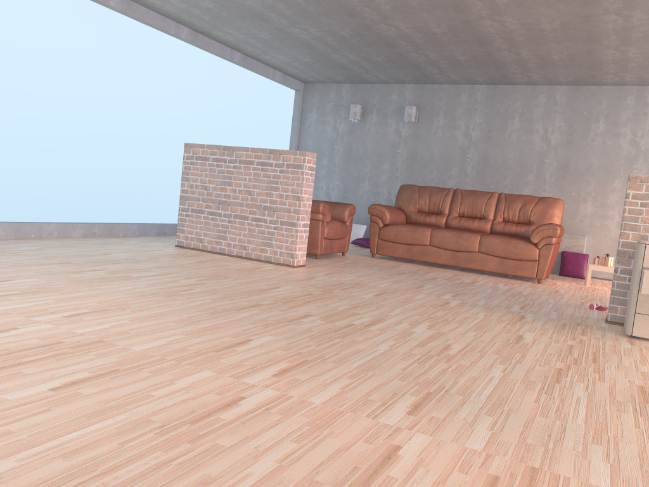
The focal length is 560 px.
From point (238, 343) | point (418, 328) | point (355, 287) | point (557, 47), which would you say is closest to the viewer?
point (238, 343)

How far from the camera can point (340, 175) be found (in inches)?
351

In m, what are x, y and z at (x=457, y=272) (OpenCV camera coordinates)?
(1.49, 0.32, 6.26)

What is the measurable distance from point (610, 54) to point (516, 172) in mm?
2113

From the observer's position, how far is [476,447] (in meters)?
1.62

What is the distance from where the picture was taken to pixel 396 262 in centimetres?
656

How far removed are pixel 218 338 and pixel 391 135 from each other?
258 inches

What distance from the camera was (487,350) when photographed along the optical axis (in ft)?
9.19

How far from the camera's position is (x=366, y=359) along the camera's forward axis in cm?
240

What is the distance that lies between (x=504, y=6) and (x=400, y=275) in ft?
8.39

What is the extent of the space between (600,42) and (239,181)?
149 inches

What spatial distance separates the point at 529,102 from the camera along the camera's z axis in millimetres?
7615

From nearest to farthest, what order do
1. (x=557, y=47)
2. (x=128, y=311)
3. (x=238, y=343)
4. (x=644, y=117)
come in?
(x=238, y=343)
(x=128, y=311)
(x=557, y=47)
(x=644, y=117)

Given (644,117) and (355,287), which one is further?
(644,117)

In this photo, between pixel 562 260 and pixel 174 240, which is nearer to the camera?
pixel 174 240

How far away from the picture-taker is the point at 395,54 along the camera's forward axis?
6786 millimetres

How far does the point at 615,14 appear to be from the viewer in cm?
476

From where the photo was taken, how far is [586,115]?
7309mm

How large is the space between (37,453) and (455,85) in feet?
25.3

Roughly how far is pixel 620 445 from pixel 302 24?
17.4 ft

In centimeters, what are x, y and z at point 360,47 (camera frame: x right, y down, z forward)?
(42, -232, 665)

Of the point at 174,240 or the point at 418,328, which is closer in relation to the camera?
the point at 418,328

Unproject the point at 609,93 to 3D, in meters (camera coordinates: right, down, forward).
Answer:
(3.64, -1.92, 7.19)
